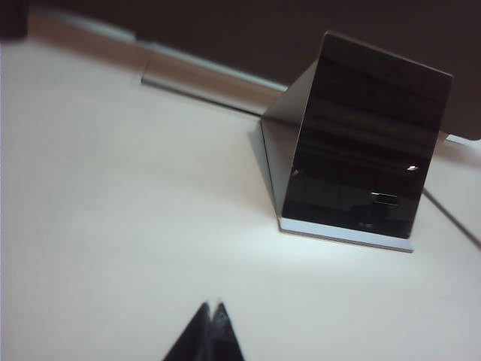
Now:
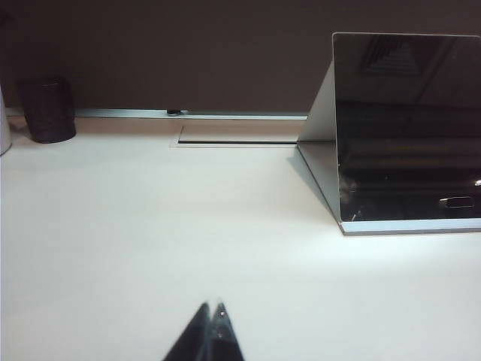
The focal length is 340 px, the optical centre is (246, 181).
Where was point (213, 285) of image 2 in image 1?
[150, 260]
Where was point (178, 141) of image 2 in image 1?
[141, 79]
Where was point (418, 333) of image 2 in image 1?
[313, 336]
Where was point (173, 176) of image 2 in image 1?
[130, 125]
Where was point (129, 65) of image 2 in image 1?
out of view
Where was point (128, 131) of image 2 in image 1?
[88, 50]
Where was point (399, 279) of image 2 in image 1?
[313, 283]
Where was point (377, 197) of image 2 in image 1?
[317, 202]
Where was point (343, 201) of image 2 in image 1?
[287, 196]
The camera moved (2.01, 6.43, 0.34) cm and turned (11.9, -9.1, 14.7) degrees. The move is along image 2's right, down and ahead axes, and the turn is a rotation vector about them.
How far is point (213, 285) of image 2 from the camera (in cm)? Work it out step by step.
In image 1: (150, 260)
Lens distortion: small
With the camera's turn undone = (150, 260) rotated by (-11.9, 9.1, -14.7) degrees = (234, 352)
Disparity in y = 352 − 285 = 67 px
Pixels from centre = 352 − 181 = 171 px
Depth = (focal length × move down − pixels from centre × move ahead) / disparity = (340 × 6.43 − 171 × 0.34) / 67 = (2186.2 − 58.14) / 67 = 2128.06 / 67 = 31.8 cm
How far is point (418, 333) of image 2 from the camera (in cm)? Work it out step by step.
In image 1: (313, 336)
Lens distortion: small
With the camera's turn undone = (313, 336) rotated by (-11.9, 9.1, -14.7) degrees = (439, 409)
Disparity in y = 409 − 333 = 76 px
Pixels from centre = 409 − 181 = 228 px
Depth = (focal length × move down − pixels from centre × move ahead) / disparity = (340 × 6.43 − 228 × 0.34) / 76 = (2186.2 − 77.52) / 76 = 2108.68 / 76 = 27.7 cm
